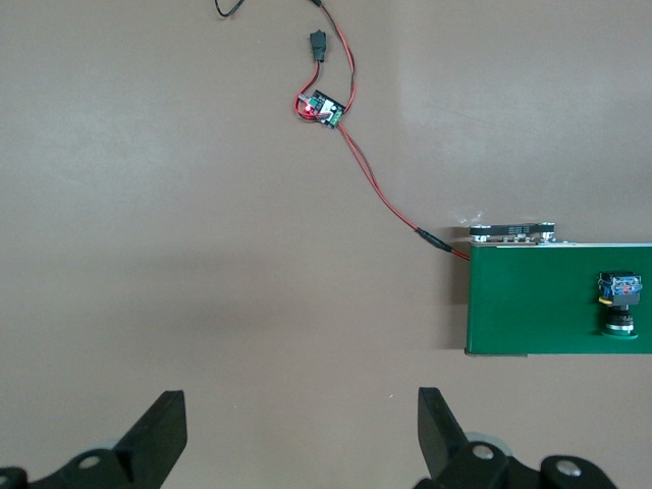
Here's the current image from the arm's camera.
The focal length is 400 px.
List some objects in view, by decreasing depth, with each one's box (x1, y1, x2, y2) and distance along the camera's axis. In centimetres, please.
- black cable connector: [416, 228, 453, 253], 58.2 cm
- small circuit board: [309, 91, 344, 129], 54.9 cm
- small circuit board: [470, 222, 555, 243], 53.6 cm
- black cable connector: [310, 30, 327, 62], 53.2 cm
- green box: [467, 243, 652, 356], 52.2 cm

